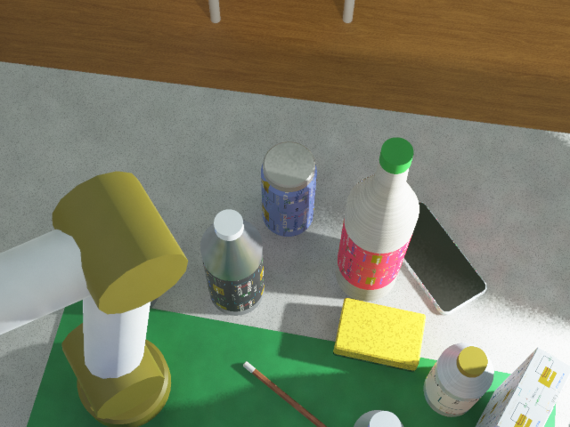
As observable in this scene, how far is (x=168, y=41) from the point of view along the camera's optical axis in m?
2.327

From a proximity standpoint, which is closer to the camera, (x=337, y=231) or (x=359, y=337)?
(x=359, y=337)

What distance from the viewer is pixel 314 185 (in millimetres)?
960

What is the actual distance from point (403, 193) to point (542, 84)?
63.64 inches

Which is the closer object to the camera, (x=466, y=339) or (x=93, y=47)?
(x=466, y=339)

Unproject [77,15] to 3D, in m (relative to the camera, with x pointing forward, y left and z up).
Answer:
(2.364, 0.599, 0.571)

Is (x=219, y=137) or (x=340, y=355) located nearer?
(x=340, y=355)

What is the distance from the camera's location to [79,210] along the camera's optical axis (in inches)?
25.03

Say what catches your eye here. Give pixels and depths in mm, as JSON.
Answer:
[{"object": "phone", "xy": [441, 265], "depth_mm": 1023}, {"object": "sponge", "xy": [379, 334], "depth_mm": 957}]

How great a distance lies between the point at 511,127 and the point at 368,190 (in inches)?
15.32

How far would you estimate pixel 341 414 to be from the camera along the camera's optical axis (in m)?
0.947

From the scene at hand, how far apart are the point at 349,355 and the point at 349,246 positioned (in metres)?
0.145

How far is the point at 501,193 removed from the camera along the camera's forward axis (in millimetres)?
1077

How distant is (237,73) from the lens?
2281 mm

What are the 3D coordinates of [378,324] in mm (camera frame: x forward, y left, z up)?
(962, -109, -130)

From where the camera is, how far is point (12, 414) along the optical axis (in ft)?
3.103

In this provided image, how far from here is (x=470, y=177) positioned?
3.567ft

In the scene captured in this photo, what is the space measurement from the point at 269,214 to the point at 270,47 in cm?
139.7
